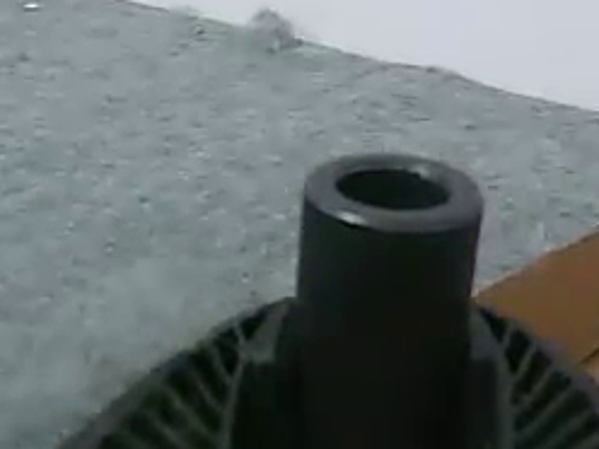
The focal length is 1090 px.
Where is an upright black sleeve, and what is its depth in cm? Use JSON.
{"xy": [390, 324], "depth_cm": 11.2}
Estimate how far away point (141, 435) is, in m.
0.099
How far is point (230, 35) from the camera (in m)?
0.610
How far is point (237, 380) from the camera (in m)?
0.110
